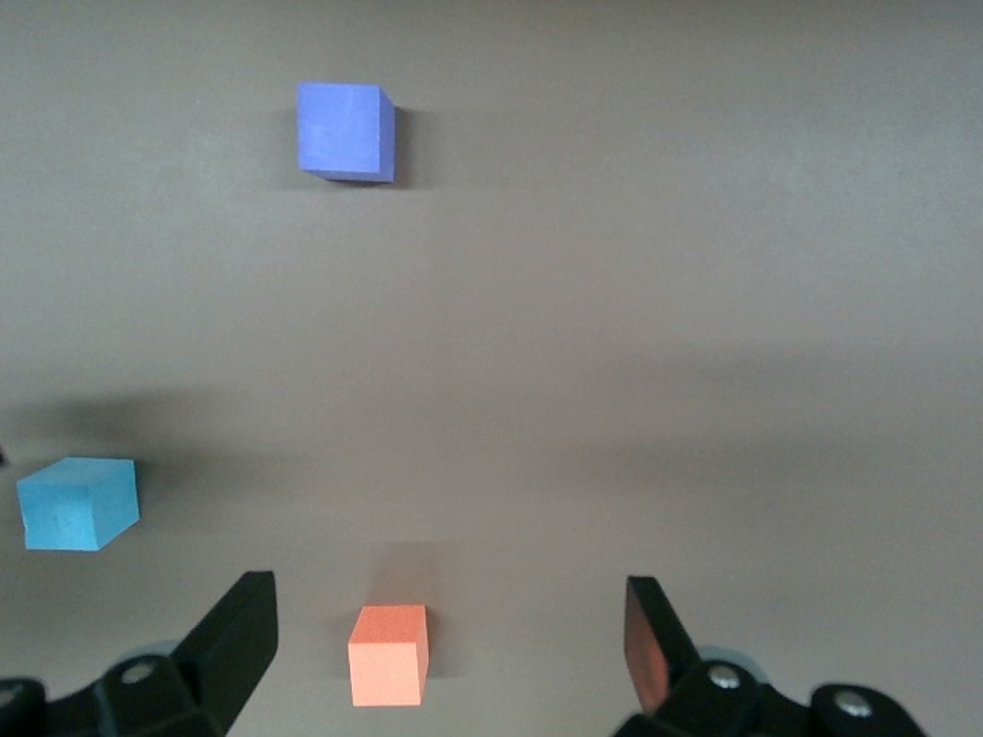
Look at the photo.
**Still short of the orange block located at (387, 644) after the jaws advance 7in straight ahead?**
Yes.

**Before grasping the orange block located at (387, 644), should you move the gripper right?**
No.

